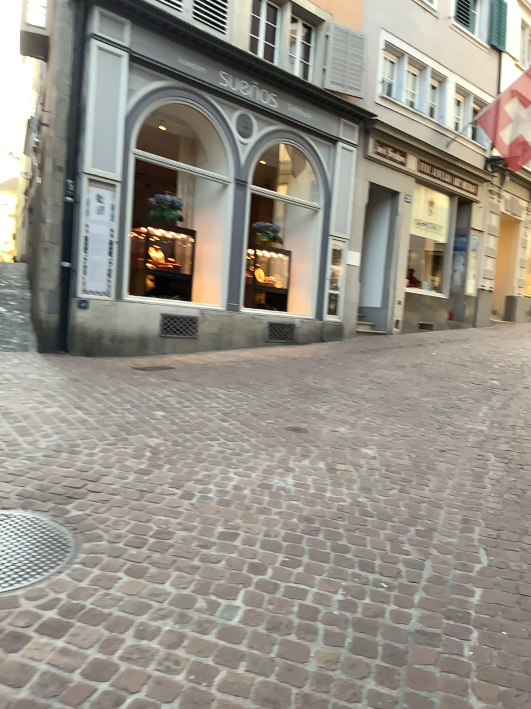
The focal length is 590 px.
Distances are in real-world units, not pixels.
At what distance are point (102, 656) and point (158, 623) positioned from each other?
0.24 m

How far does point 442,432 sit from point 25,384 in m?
3.47

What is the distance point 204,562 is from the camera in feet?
8.15

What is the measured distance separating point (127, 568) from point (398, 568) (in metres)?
1.17

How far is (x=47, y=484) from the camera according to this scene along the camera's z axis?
3.06m

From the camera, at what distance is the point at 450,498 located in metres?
3.44

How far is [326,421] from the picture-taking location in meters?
4.85

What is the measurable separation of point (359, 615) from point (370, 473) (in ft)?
5.10

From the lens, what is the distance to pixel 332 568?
2.56m

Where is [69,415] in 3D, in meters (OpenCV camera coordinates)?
(-1.39, 0.49, 4.23)

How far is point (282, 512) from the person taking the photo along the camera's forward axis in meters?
3.04

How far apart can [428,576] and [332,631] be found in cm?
65

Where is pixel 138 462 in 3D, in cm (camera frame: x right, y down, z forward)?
(-74, 68, 350)

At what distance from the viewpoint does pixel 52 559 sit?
2383 millimetres

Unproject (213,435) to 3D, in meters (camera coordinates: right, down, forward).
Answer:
(-0.36, 0.62, 4.19)

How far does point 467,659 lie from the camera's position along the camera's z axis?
2.03 m

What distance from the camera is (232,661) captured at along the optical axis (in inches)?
74.6
